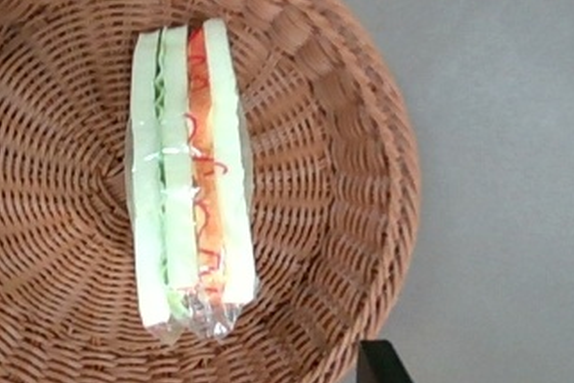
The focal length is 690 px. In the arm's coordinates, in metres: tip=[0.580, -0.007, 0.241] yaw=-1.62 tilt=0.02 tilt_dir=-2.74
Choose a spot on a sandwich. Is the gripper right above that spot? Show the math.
Sandwich: pixel (189, 184)
Spot straight below the gripper: (219, 162)
Offset right in the picture ≈ -0.014 m
Offset up in the picture ≈ -0.008 m
Picture right, in the arm's axes = (cos(yaw), sin(yaw)) = (cos(-1.62), sin(-1.62)) = (-0.049, -0.999)
Picture up, in the arm's axes = (-sin(yaw), cos(yaw)) = (0.999, -0.049)
Move = offset right · picture right + offset up · picture up = -0.014 · (-0.049, -0.999) + (-0.008) · (0.999, -0.049) = (-0.007, 0.014) m
Goal = tip + move = (0.580, -0.007) + (-0.007, 0.014) = (0.573, 0.007) m
Length of the move = √((-0.007)² + 0.014²) = 0.016 m
Lined up (within 0.02 m)? 0.016 < 0.02, so yes
